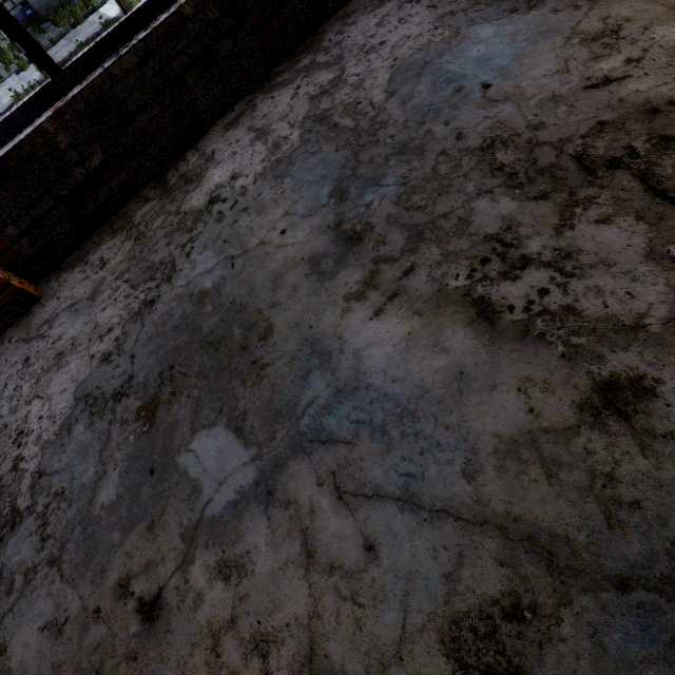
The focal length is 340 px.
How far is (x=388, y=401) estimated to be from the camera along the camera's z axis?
4.66 ft

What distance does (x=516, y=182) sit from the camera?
5.55ft

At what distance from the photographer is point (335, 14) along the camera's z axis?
313 centimetres

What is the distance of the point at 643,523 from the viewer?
102cm

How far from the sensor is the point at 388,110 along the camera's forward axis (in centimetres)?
227

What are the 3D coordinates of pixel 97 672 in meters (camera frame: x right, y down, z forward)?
(-0.94, 1.31, 1.33)

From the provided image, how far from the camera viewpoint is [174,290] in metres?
2.17

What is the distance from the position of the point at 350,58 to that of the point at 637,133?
214cm

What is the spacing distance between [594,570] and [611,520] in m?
0.16

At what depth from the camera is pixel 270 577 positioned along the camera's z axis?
128 centimetres

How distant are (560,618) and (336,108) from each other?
2983 millimetres

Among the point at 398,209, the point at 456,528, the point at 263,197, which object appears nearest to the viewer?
the point at 456,528

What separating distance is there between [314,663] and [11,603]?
5.00ft

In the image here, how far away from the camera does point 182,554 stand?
1.42 metres

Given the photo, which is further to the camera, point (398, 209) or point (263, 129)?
point (263, 129)

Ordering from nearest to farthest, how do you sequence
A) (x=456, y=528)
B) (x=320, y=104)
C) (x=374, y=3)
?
(x=456, y=528)
(x=320, y=104)
(x=374, y=3)

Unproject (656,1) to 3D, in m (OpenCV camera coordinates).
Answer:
(1.81, -1.91, 1.92)

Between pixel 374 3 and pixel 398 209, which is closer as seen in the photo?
pixel 398 209

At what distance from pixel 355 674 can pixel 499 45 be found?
332 centimetres

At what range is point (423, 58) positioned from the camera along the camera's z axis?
2.40m

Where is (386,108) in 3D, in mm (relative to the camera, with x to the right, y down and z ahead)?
(332, -1555, 2287)

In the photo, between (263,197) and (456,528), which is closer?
(456,528)

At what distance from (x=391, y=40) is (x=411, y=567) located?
3.44 m
